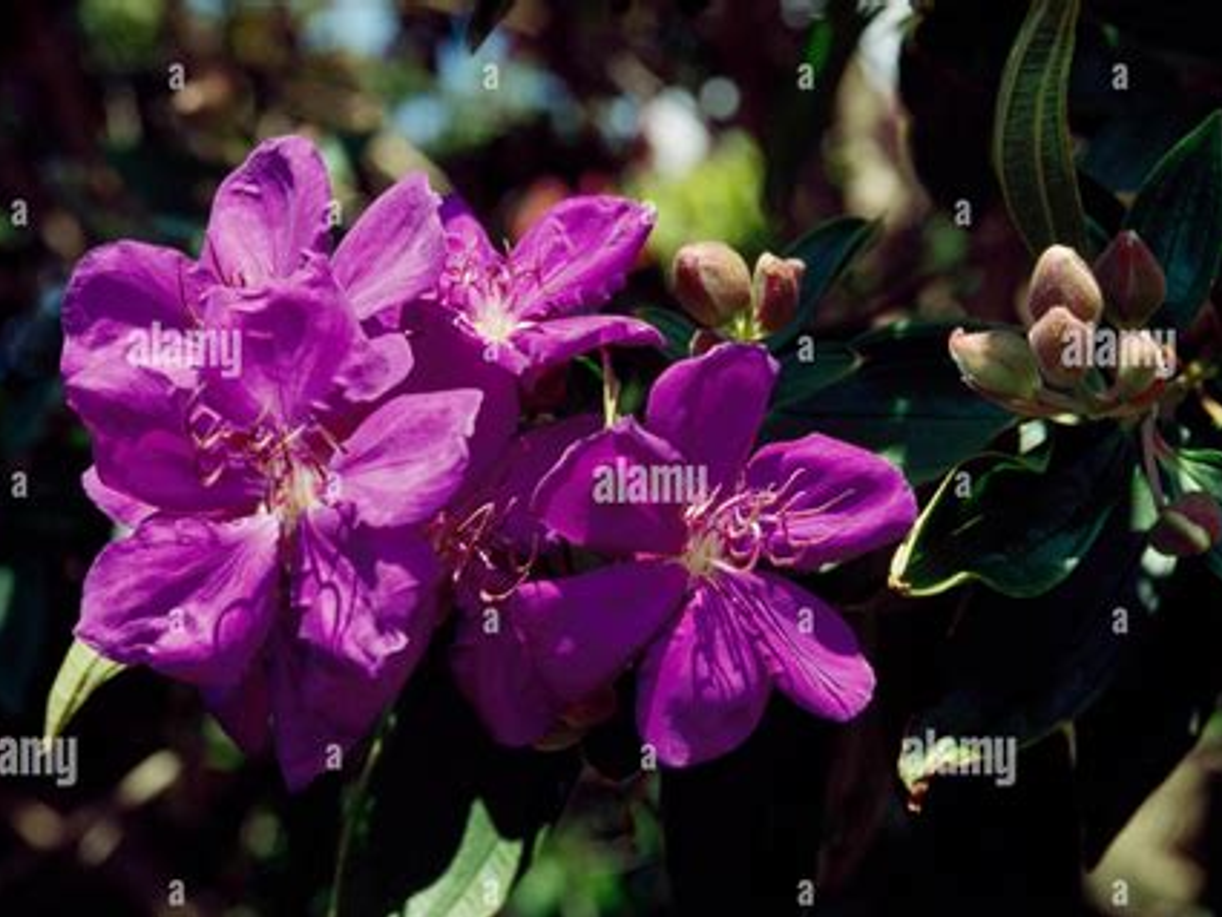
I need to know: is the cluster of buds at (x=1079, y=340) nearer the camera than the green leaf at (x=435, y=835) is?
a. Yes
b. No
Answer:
a
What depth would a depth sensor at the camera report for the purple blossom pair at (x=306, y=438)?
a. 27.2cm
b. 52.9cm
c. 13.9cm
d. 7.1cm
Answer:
b
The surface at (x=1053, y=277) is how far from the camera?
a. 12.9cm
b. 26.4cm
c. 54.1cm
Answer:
c
